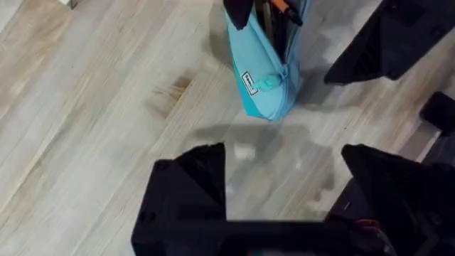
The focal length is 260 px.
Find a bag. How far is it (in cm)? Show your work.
Pixel: (267, 75)
Edge pixels: (263, 30), (263, 117)
Apparent size = 117 - 30 = 87 px
True size: about 11.8 cm
Depth = focal length * true size / apparent size = 260 * 11.8 / 87 = 35.3 cm
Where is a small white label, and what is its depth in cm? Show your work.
Pixel: (247, 78)
Edge pixels: (244, 73), (254, 93)
Apparent size = sqrt((254 - 244)^2 + (93 - 73)^2) = 22 px
True size: about 3.1 cm
Depth = focal length * true size / apparent size = 260 * 3.1 / 22 = 36.6 cm
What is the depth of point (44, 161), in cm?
42.0
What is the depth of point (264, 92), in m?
0.345
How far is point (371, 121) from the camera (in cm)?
39.3
